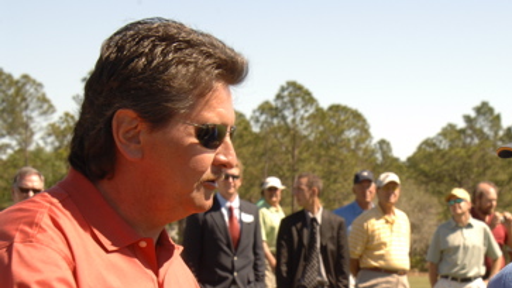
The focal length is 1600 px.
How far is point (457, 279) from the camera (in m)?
13.075
